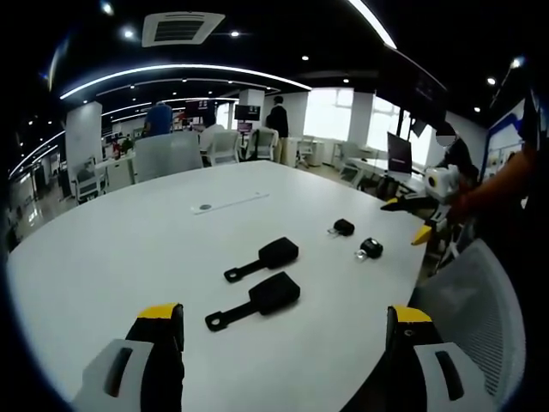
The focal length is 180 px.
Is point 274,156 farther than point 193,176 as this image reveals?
Yes

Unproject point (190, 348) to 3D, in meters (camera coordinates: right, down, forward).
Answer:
(-0.130, 0.181, 0.182)

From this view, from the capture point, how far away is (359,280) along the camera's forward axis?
33.1 cm

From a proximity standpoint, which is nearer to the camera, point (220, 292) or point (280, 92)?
point (220, 292)

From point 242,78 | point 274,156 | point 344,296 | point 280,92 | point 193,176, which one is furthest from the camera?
point 280,92

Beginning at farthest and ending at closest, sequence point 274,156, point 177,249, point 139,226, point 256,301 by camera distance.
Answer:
point 274,156, point 139,226, point 177,249, point 256,301

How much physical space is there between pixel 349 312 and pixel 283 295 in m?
0.119

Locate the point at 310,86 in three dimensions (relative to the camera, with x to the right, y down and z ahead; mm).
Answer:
(830, -4048, 4439)

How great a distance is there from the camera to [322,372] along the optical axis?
6.82 inches

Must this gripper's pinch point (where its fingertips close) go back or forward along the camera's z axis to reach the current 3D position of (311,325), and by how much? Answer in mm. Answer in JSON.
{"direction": "forward", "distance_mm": 126}

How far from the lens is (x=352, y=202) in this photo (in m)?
0.698

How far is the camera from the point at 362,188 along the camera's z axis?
7.720ft

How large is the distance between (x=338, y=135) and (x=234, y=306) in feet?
16.655

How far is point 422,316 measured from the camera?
0.070 metres

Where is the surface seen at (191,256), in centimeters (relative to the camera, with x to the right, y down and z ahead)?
(-19.7, 8.1, 35.2)

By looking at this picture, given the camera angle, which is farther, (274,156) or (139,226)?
(274,156)

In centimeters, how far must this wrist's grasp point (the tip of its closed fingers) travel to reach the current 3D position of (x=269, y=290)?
16.3

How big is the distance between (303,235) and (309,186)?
408 millimetres

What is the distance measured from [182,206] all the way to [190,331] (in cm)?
44.6

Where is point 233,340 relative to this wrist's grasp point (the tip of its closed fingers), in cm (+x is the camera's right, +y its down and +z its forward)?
(-7.3, 11.3, 9.3)

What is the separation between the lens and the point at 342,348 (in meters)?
0.205

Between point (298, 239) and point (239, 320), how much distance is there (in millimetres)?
253

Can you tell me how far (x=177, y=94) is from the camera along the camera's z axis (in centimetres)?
424.3

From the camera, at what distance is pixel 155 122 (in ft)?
5.041

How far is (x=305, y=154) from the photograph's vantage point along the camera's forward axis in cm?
462.9

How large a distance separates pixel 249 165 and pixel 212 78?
15.955 feet

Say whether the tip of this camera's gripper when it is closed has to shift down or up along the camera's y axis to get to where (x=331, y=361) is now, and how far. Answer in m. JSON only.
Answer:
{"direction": "down", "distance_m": 0.138}
